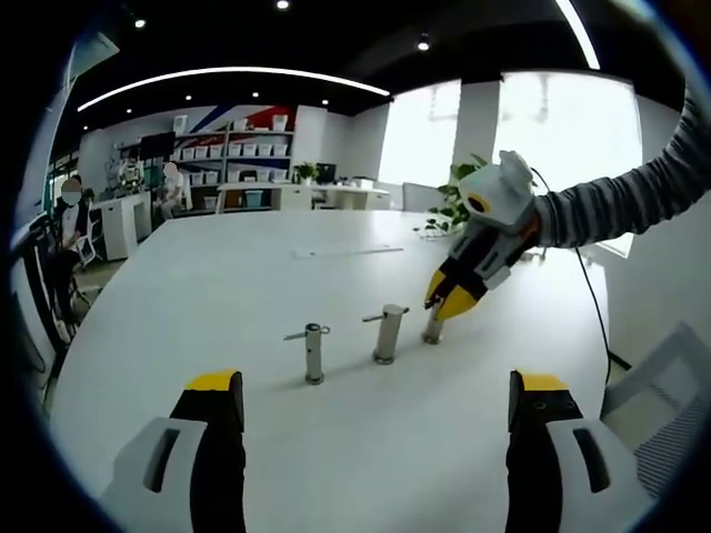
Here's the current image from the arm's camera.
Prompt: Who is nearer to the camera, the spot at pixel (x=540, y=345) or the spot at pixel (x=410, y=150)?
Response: The spot at pixel (x=540, y=345), it seems.

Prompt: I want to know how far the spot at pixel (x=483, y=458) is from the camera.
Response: That's 13.1 cm.

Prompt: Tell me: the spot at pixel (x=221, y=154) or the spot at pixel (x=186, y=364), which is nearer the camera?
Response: The spot at pixel (x=186, y=364) is closer.

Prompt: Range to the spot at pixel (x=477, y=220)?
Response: The spot at pixel (x=477, y=220) sits about 26.2 cm away.

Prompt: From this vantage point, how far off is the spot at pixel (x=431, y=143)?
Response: 344.8 cm.

